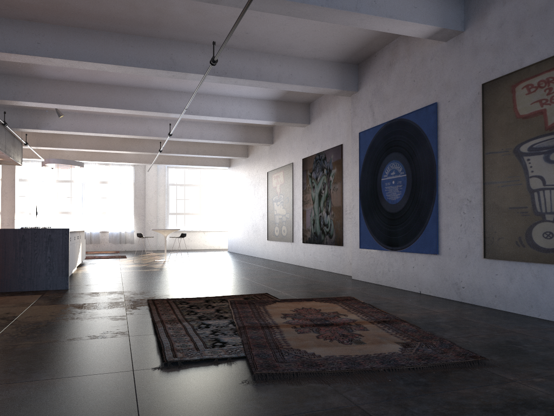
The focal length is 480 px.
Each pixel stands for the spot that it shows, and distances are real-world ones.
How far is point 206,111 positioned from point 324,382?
8.77m

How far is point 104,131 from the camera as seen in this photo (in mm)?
12693

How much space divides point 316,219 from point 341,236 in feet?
4.49

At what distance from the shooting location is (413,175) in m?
7.18

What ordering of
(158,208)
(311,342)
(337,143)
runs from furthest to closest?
(158,208) → (337,143) → (311,342)

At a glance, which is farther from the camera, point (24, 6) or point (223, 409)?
point (24, 6)

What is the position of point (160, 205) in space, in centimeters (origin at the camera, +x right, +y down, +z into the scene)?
(-611, -60, 2135)

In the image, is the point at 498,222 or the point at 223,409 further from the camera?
the point at 498,222

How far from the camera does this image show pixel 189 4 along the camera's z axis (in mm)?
6441

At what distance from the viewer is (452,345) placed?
371 centimetres

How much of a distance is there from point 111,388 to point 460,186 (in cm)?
485

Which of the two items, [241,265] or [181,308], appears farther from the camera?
[241,265]

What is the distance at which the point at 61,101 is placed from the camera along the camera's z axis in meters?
9.70

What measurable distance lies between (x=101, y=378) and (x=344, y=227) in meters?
7.18

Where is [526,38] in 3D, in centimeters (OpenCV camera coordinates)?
(249, -196, 522)

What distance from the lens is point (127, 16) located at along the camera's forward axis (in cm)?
681

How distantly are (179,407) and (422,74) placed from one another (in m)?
5.94

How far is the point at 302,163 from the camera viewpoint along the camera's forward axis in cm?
1210

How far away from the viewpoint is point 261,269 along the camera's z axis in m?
11.1

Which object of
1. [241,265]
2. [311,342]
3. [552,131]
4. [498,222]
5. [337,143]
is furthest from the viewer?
[241,265]

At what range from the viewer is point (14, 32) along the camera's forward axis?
22.6 feet

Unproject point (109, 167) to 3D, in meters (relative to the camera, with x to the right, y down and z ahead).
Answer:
(-8.16, -2.22, 20.73)

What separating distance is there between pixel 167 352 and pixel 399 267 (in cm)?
472
